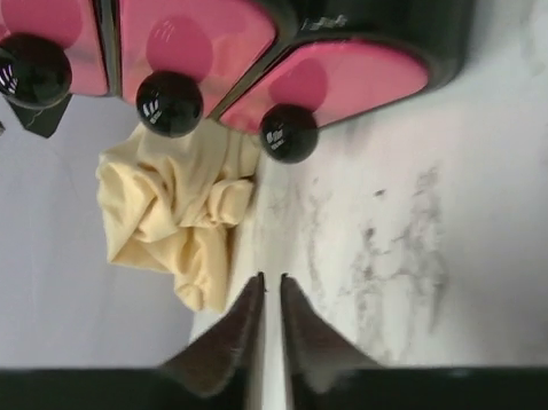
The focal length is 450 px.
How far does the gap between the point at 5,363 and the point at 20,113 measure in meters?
0.42

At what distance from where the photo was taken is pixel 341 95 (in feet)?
0.58

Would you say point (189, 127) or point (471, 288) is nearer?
point (471, 288)

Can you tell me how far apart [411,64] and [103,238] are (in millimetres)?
528

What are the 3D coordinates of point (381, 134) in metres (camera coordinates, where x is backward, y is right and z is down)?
(-0.210, 0.050, -0.033)

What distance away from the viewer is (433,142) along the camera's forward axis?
17.1 centimetres

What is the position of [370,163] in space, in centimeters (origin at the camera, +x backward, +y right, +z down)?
(-21.4, 4.6, -2.0)

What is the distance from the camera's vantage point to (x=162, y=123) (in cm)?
18.0

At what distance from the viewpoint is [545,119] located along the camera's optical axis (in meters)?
0.12

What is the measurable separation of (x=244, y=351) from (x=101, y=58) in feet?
0.46

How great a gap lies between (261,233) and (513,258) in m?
0.25

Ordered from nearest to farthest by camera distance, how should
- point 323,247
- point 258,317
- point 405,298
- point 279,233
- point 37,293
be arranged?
point 258,317 < point 405,298 < point 323,247 < point 279,233 < point 37,293

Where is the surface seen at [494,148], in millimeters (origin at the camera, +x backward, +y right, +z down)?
(-140, 69, -18)

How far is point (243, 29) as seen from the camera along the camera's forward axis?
141mm

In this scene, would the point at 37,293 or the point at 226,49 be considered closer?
the point at 226,49

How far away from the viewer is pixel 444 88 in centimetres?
17.1

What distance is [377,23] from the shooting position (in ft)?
0.45

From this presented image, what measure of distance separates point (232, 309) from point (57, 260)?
21.23 inches

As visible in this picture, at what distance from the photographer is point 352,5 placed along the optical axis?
13.4cm

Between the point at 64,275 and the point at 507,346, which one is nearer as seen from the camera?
the point at 507,346

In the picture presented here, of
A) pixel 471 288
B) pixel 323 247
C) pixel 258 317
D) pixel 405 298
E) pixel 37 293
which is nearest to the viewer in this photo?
pixel 258 317

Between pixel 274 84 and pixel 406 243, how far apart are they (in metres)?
0.08

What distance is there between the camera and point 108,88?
0.21 meters
